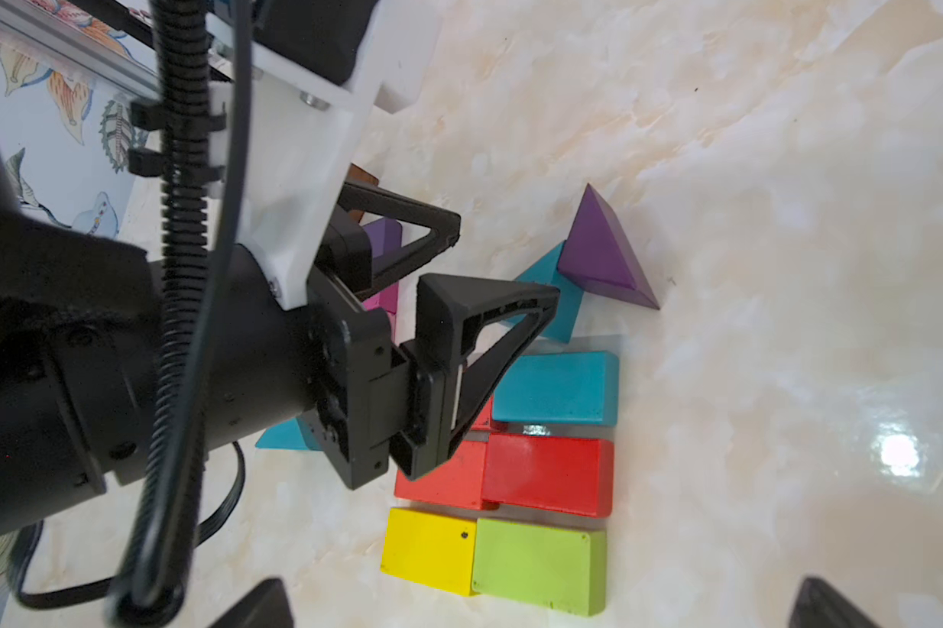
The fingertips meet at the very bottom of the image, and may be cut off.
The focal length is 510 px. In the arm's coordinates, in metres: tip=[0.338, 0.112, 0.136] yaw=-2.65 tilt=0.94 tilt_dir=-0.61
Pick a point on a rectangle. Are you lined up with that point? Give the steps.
Rectangle: at (549, 473)
Where the gripper would land, going straight down: (715, 567)
Offset right in the image: about -0.064 m
Offset up in the image: about 0.034 m
Image right, in the arm's axes = (cos(yaw), sin(yaw)) = (cos(-2.65), sin(-2.65)) = (-0.882, -0.472)
Image up, in the arm's axes = (-sin(yaw), cos(yaw)) = (0.472, -0.882)
Move = offset right * image right + offset up * image up = -0.064 * (-0.882, -0.472) + 0.034 * (0.472, -0.882) = (0.072, 0.000) m
Target = tip + move = (0.338, 0.112) + (0.072, 0.000) = (0.410, 0.112) m
Distance to move = sqrt(0.072^2 + 0.000^2) = 0.072 m
Lined up (within 0.02 m)? 0.072 >= 0.02, so no
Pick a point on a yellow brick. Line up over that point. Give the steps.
Yellow brick: at (426, 543)
Where the gripper would land, going straight down: (715, 567)
Offset right in the image: about -0.136 m
Offset up in the image: about 0.005 m
Image right, in the arm's axes = (cos(yaw), sin(yaw)) = (cos(-2.65), sin(-2.65)) = (-0.882, -0.472)
Image up, in the arm's axes = (-sin(yaw), cos(yaw)) = (0.472, -0.882)
Move = offset right * image right + offset up * image up = -0.136 * (-0.882, -0.472) + 0.005 * (0.472, -0.882) = (0.122, 0.060) m
Target = tip + move = (0.338, 0.112) + (0.122, 0.060) = (0.460, 0.172) m
Distance to move = sqrt(0.122^2 + 0.060^2) = 0.136 m
Lined up before moving (within 0.02 m)? 0.136 >= 0.02, so no
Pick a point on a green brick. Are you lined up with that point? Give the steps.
Green brick: at (543, 565)
Where the gripper would land, going straight down: (715, 567)
Offset right in the image: about -0.068 m
Offset up in the image: about -0.001 m
Image right, in the arm's axes = (cos(yaw), sin(yaw)) = (cos(-2.65), sin(-2.65)) = (-0.882, -0.472)
Image up, in the arm's axes = (-sin(yaw), cos(yaw)) = (0.472, -0.882)
Move = offset right * image right + offset up * image up = -0.068 * (-0.882, -0.472) + (-0.001) * (0.472, -0.882) = (0.060, 0.033) m
Target = tip + move = (0.338, 0.112) + (0.060, 0.033) = (0.398, 0.145) m
Distance to move = sqrt(0.060^2 + 0.033^2) = 0.068 m
Lined up (within 0.02 m)? 0.068 >= 0.02, so no
